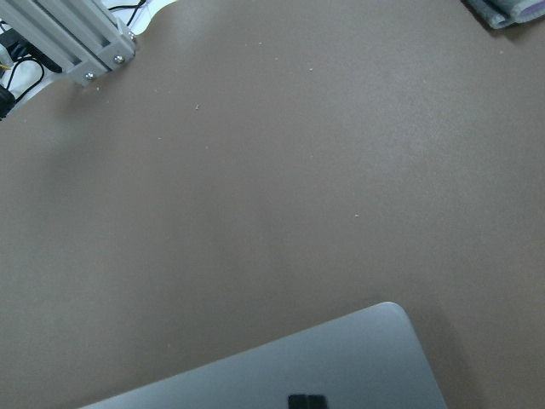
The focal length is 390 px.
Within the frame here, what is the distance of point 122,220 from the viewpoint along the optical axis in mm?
317

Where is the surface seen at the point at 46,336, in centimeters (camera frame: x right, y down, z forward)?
(-17.5, 10.3, 30.3)

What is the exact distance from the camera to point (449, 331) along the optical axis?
212mm

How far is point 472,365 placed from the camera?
203 mm

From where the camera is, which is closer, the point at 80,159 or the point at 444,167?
the point at 444,167

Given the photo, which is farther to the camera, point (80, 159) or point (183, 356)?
point (80, 159)

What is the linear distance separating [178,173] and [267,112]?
0.280 feet

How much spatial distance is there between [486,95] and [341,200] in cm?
11.3

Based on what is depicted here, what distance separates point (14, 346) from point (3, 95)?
0.371 metres

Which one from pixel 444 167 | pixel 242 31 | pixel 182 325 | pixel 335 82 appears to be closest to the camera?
pixel 444 167

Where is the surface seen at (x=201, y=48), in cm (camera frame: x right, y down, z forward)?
(-6.5, -13.9, 35.3)

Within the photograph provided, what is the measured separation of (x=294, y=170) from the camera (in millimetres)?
278

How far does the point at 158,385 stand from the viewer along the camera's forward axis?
0.249 metres

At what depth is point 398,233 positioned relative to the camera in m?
0.239

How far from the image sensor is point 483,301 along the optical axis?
211mm

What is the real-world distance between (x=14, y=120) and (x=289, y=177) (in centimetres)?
32.2

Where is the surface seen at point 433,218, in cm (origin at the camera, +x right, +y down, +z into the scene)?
(9.5, 0.9, 23.5)

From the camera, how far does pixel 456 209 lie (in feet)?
0.761

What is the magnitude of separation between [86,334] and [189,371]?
3.86 inches

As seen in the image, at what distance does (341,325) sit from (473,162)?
0.125 m

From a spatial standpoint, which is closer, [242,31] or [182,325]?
[182,325]

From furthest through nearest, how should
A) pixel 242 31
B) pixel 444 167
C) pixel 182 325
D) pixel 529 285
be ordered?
pixel 242 31 > pixel 182 325 > pixel 444 167 > pixel 529 285

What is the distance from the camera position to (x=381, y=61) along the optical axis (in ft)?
0.933
